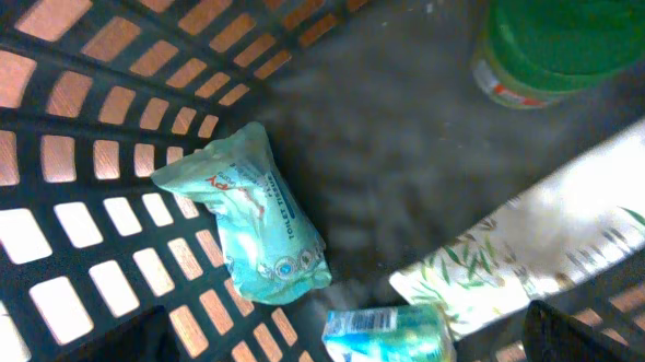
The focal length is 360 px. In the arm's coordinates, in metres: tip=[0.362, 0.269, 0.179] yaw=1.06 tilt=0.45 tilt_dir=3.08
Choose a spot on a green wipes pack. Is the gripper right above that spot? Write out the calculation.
Green wipes pack: pixel (226, 176)
Going straight down, the gripper lands at: (394, 235)
Offset right in the picture ≈ -0.096 m
Offset up in the picture ≈ 0.039 m
Picture right, in the arm's axes = (cos(yaw), sin(yaw)) = (cos(1.06), sin(1.06)) = (0.489, 0.872)
Picture up, in the arm's axes = (-sin(yaw), cos(yaw)) = (-0.872, 0.489)
Move = offset right × picture right + offset up × picture up = -0.096 × (0.489, 0.872) + 0.039 × (-0.872, 0.489) = (-0.081, -0.065) m
New position = tip + move = (0.362, 0.269) + (-0.081, -0.065) = (0.281, 0.204) m
Length of the move = √((-0.081)² + (-0.065)²) = 0.104 m
Lined up (within 0.02 m)? 0.104 ≥ 0.02, so no
